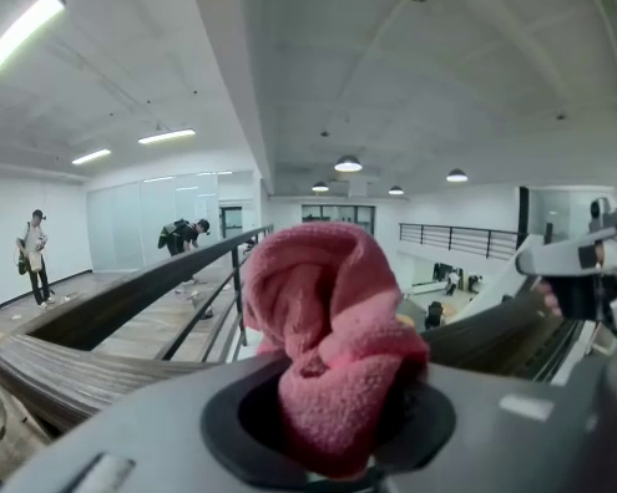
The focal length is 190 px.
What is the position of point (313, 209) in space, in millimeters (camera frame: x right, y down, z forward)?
(209, -1590, 7964)

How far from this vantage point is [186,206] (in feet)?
13.19

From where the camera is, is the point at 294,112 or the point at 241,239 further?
the point at 294,112

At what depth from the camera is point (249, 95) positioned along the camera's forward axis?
1.24 m

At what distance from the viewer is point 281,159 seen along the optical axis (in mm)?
6139

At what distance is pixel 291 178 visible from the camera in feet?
23.48

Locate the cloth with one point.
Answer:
(335, 345)

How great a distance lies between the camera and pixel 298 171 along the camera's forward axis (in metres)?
7.08

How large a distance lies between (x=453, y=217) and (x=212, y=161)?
24.240 feet

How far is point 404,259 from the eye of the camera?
8571mm

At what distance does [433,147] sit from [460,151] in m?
0.87

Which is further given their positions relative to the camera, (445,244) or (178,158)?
(445,244)

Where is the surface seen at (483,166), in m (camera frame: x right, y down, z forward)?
(4.783, -2.302, 3.768)

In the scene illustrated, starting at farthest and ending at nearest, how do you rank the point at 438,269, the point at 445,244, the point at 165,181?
the point at 438,269, the point at 445,244, the point at 165,181

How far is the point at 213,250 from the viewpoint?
803mm

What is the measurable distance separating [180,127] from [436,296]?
38.166 ft

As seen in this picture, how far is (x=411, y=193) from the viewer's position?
23.635ft

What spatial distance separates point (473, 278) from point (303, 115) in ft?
30.37
